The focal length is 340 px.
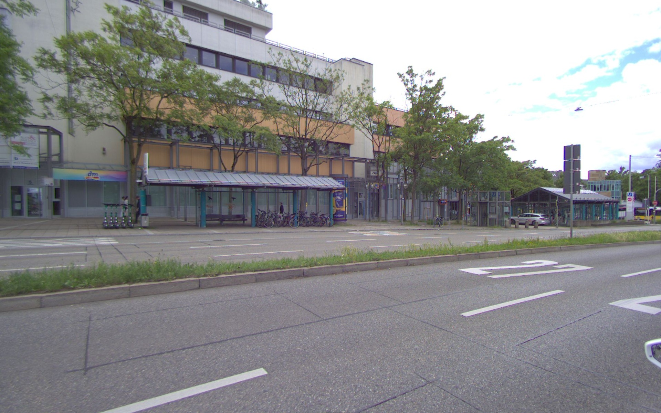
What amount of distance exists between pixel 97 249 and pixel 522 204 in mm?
45542

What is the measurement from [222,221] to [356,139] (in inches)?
909

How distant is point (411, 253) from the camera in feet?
28.9

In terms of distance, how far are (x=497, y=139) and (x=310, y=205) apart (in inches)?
995

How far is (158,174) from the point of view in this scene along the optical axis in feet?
62.0

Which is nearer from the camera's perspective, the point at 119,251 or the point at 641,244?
the point at 119,251

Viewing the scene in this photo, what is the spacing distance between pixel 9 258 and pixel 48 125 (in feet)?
59.9

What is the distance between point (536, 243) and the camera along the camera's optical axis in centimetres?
1219

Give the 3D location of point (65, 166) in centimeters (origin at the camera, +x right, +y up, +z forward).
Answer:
(-1945, 298, 2467)

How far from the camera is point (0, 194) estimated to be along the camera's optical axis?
22.9 m

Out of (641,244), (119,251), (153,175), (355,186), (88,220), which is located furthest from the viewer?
(355,186)

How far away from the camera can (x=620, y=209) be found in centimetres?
5297

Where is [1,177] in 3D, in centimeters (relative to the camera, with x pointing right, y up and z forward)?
(-2256, 205, 2309)

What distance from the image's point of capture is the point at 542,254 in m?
10.7

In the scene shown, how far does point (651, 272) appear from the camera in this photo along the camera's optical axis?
8.23 meters

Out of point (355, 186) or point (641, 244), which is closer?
point (641, 244)

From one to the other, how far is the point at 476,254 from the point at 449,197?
4464 cm

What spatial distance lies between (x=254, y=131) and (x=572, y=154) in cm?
1747

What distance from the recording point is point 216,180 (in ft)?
66.3

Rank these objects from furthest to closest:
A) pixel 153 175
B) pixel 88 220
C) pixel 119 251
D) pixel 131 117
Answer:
pixel 131 117 > pixel 88 220 > pixel 153 175 > pixel 119 251

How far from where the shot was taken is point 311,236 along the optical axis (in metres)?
16.9

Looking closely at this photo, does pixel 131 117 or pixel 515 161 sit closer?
pixel 131 117

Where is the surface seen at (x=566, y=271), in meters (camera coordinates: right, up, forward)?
(5.53, -1.43, 8.02)
